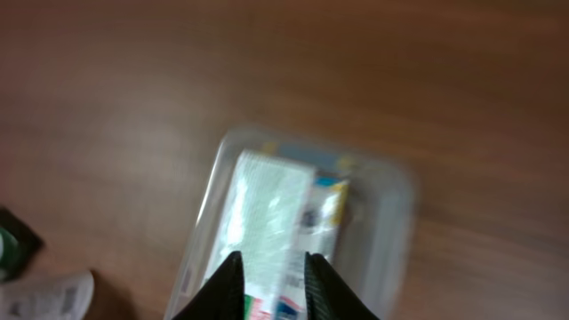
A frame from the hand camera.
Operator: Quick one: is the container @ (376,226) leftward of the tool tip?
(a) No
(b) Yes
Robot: a
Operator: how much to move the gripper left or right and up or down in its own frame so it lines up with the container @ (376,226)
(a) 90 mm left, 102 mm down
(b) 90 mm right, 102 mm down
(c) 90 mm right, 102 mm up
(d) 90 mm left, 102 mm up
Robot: b
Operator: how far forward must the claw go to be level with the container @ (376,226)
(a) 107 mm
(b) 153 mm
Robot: b
